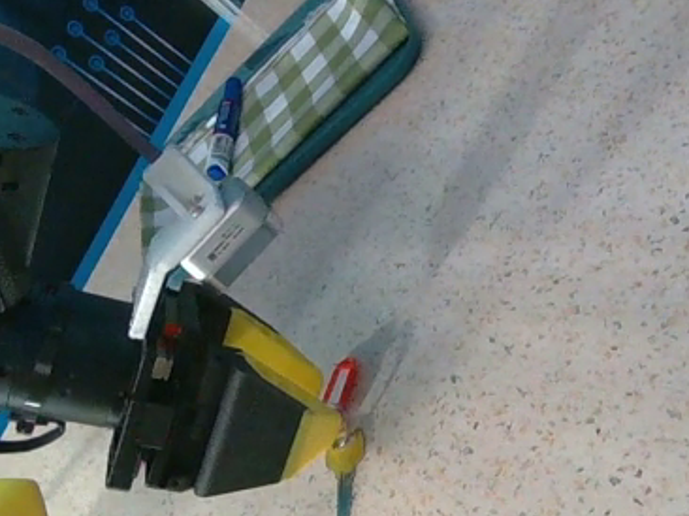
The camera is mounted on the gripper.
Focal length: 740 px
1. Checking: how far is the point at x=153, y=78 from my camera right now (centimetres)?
89.6 cm
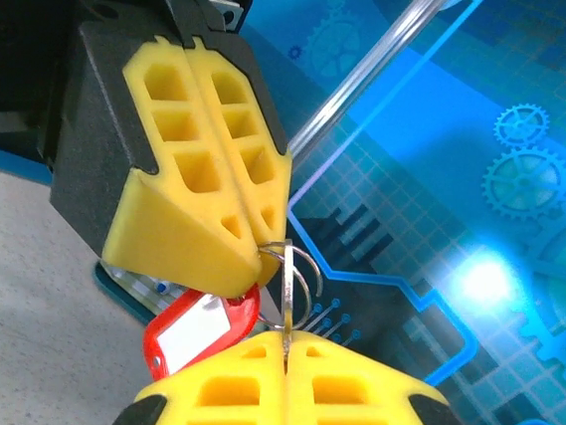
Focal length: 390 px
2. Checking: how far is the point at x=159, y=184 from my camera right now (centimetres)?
8.4 cm
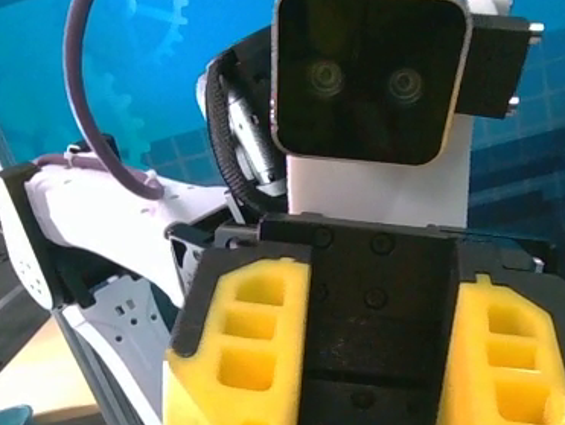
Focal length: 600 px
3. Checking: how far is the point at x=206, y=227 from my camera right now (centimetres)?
33.7 cm
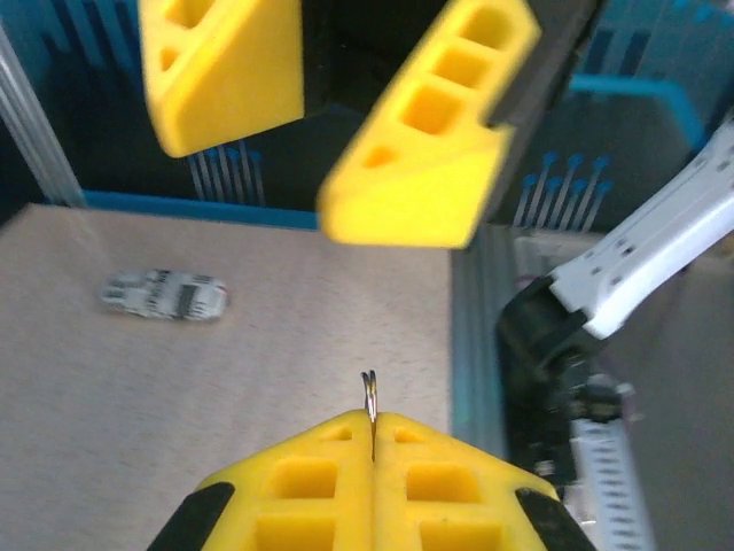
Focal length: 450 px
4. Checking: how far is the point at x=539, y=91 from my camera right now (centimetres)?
8.8 cm
